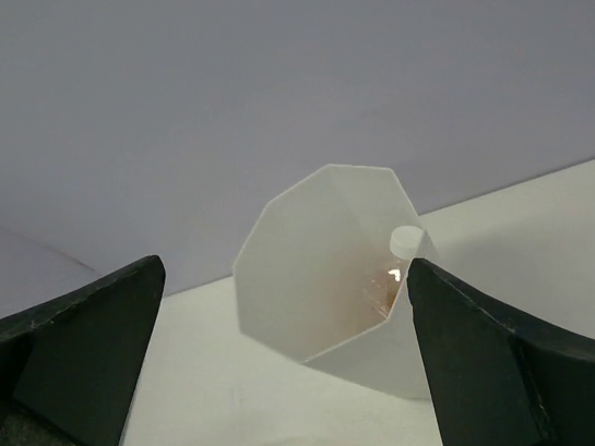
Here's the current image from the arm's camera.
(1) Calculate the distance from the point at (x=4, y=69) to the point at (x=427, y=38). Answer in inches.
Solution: about 20.6 in
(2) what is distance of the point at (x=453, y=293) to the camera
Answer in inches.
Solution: about 4.2 in
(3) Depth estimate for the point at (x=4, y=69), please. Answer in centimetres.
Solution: about 53.9 cm
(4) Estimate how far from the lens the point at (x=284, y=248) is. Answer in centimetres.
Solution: about 51.4 cm
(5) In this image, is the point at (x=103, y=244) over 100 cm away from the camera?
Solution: nope
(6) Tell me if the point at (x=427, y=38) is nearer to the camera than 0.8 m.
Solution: yep
